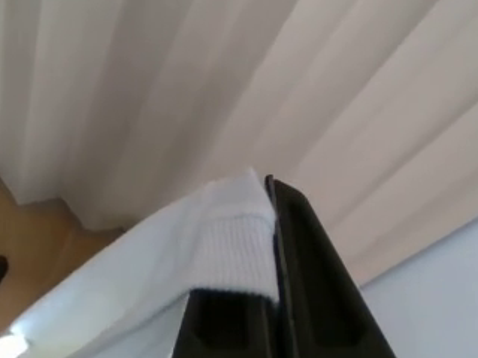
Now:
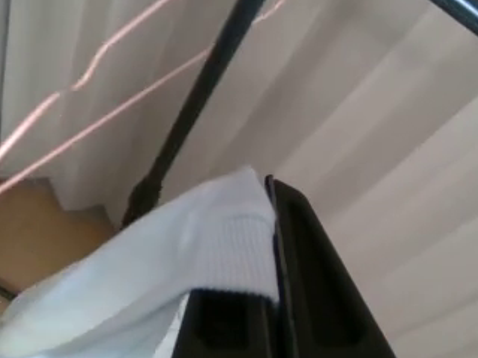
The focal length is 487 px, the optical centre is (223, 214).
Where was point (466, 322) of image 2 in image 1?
[361, 221]
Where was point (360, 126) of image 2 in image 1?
[212, 28]
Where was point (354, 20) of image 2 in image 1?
out of view
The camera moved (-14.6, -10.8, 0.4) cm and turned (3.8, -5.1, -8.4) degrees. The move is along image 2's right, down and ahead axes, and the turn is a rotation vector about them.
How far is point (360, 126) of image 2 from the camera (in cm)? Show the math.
Match in image 1: (212, 28)
Lens distortion: small
Without the rotation = (212, 28) rotated by (-3.8, 5.1, 8.4) degrees = (280, 67)
Shift in x = 280 - 360 = -80 px
Pixels from centre = 280 - 223 = 57 px
Depth = (focal length * move right - pixels from centre * move ahead) / shift = (487 * (-14.6) - 57 * 0.4) / (-80) = (-7110.2 - 22.8) / (-80) = -7133 / (-80) = 89.2 cm
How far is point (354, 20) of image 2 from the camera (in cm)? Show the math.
Match in image 1: out of view, so can't triangulate
Depth by eye ≈ 74.2 cm
